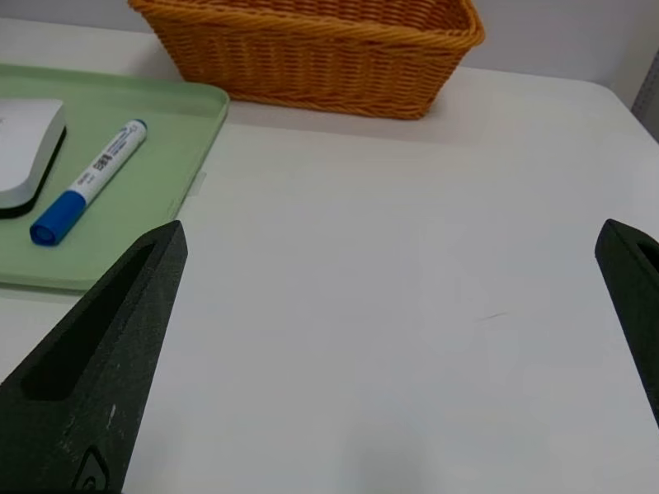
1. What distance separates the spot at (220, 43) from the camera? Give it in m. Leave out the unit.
0.44
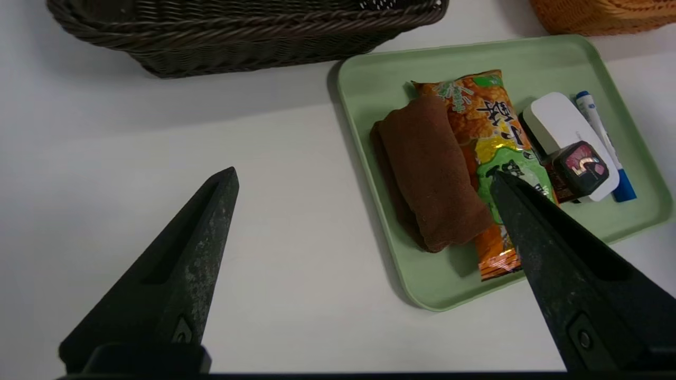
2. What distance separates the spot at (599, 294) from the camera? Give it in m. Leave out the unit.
0.07
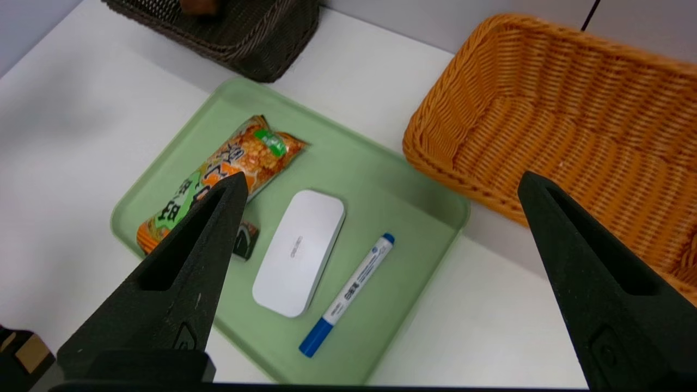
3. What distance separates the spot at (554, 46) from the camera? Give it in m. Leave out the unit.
0.35
